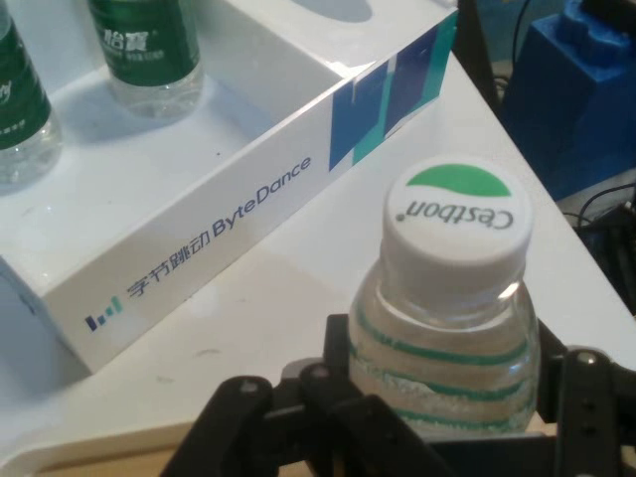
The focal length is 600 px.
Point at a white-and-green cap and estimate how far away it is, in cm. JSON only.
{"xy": [458, 214], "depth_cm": 13.8}
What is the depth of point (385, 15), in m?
0.38
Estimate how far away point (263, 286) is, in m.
0.35
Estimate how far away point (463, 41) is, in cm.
109.0
